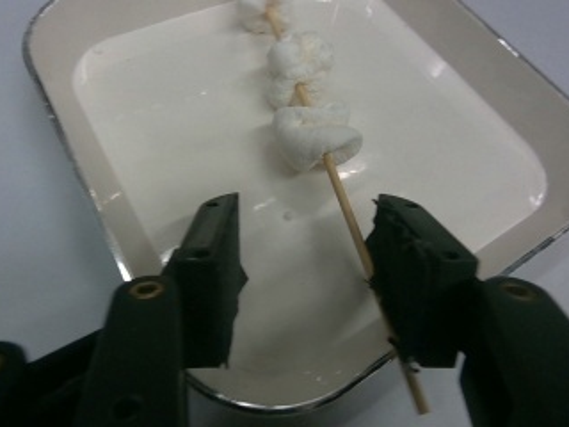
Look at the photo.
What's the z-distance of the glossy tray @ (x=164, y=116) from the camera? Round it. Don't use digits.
Thirteen centimetres
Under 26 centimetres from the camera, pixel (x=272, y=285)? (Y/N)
Y
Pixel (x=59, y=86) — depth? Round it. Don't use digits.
Twelve centimetres
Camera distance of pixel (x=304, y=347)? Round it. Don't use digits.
Ten centimetres
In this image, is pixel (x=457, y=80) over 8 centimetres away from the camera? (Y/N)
Y
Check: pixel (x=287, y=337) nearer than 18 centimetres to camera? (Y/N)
Y
